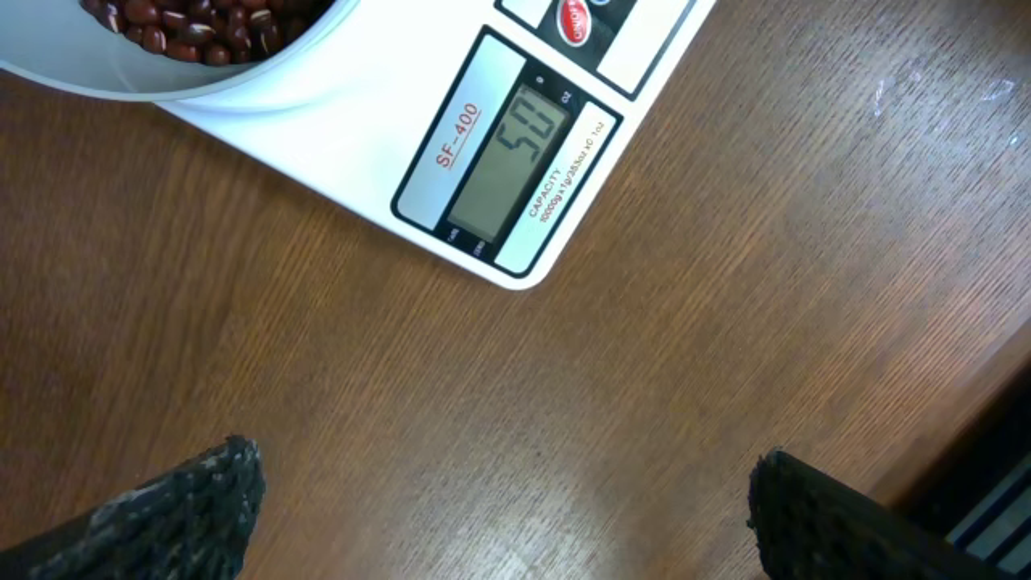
(1) Does a 0.8 centimetres opening suffice to grasp the display across its width?
Solution: no
(2) What is the longest dimension of the display in centimeters? Roughly is fine.
Solution: It comes to about 5 centimetres.
(3) What distance separates the display from the camera in centimeters? Roughly is fine.
Solution: I'd say 18 centimetres.
